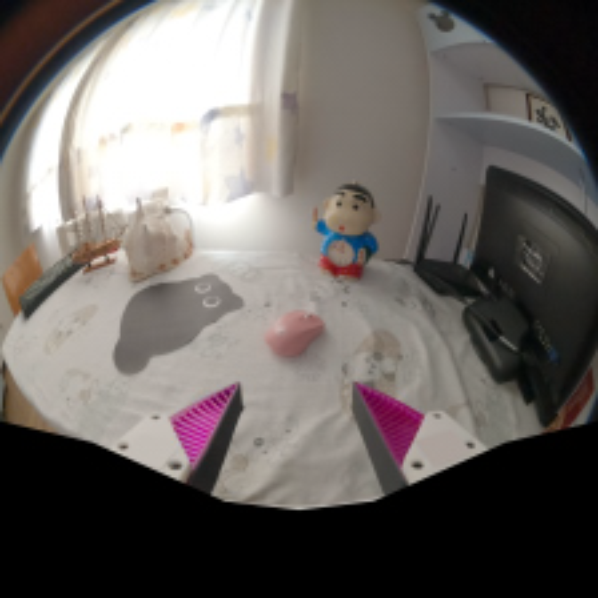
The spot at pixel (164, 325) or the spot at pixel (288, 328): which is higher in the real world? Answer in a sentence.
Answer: It's the spot at pixel (288, 328).
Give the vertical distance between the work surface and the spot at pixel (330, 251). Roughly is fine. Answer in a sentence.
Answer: Its height is 6 centimeters.
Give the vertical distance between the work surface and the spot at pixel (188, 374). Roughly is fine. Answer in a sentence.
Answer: Its height is 0 centimeters.
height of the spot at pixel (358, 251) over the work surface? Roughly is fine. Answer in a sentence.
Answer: Its height is 8 centimeters.
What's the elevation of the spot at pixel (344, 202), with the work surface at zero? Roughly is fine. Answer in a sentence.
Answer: Its height is 19 centimeters.
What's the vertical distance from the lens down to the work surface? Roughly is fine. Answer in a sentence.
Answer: It's 28 centimeters up.
